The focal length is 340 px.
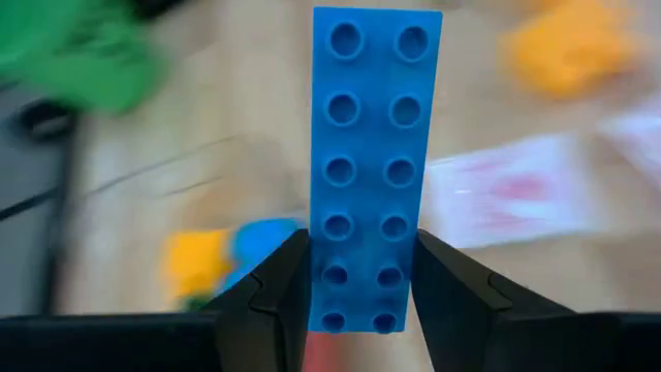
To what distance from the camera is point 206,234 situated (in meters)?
0.269

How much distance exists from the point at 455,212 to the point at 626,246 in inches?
3.96

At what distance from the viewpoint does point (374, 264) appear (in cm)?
10.0

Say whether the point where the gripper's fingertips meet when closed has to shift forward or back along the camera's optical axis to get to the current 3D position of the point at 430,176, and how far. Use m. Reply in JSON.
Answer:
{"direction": "forward", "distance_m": 0.129}

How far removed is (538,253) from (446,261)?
17.5cm

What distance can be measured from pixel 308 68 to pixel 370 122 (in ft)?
0.891

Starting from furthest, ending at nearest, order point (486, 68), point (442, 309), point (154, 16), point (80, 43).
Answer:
point (154, 16) → point (80, 43) → point (486, 68) → point (442, 309)

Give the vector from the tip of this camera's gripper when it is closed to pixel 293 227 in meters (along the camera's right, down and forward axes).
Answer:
(-0.035, 0.006, 0.109)

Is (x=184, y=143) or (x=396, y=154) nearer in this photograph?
(x=396, y=154)

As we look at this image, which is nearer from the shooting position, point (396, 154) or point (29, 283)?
point (396, 154)

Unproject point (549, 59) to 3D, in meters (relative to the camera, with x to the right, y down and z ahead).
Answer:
(0.147, -0.087, 0.223)

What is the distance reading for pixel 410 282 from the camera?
0.331ft

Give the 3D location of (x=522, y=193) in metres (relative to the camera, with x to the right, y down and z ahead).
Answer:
(0.122, 0.003, 0.215)

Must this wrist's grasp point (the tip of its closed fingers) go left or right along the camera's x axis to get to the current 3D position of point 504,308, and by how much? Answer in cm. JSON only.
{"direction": "right", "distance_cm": 2.0}

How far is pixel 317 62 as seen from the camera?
84 millimetres

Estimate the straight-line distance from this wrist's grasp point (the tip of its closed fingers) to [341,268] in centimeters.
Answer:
1.4

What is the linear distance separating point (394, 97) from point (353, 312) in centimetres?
6.5

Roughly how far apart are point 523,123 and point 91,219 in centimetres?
45.1

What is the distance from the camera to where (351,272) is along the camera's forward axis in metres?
0.101

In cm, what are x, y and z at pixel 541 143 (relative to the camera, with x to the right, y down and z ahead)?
(13.8, -3.0, 21.9)

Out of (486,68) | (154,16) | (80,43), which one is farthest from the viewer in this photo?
(154,16)

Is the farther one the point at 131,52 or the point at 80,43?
the point at 131,52

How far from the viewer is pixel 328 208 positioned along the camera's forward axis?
9.5 centimetres

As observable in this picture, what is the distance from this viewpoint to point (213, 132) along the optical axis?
35.6 centimetres

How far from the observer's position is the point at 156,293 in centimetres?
31.7

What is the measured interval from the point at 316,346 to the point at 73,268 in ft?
1.072

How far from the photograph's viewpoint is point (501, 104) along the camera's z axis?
0.838 ft
